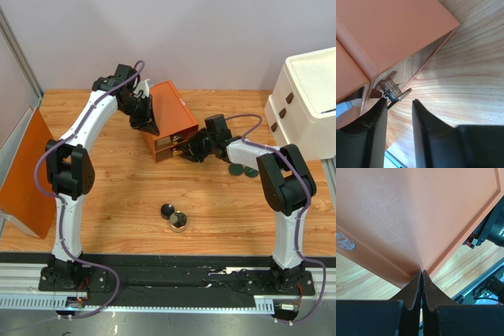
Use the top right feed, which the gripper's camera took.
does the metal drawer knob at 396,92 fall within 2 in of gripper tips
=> yes
